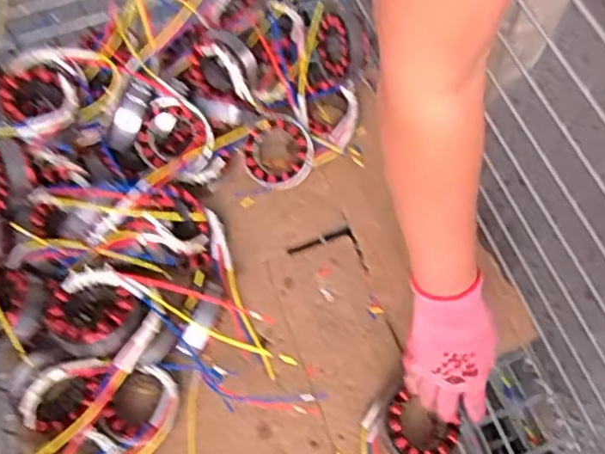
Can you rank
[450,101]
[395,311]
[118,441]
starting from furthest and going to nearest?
[395,311] > [118,441] > [450,101]

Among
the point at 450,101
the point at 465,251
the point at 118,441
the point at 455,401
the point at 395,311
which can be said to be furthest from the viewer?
the point at 395,311

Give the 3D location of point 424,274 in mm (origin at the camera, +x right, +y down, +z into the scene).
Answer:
(92, 36, 481)

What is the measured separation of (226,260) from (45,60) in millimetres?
317

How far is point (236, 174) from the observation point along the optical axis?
832 mm

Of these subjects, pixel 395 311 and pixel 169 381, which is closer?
pixel 169 381

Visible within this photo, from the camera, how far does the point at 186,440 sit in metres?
0.689

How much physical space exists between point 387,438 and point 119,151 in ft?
1.468

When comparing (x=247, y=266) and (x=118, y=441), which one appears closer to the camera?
(x=118, y=441)

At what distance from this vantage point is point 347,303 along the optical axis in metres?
0.769

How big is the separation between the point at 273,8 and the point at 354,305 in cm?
42.4

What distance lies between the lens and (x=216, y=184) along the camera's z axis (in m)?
0.807

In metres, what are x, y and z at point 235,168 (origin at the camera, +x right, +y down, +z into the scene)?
(-0.087, -0.076, 0.832)

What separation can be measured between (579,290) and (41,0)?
0.736m

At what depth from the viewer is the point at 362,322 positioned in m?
0.759

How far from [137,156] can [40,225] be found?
141 millimetres

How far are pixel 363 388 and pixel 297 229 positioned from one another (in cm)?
21.8

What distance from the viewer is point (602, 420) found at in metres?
0.632

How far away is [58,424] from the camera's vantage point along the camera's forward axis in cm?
67.3

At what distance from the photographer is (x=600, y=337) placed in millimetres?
603

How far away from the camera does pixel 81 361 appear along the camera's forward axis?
65.9 cm

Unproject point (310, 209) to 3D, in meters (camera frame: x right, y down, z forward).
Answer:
(0.011, -0.023, 0.830)
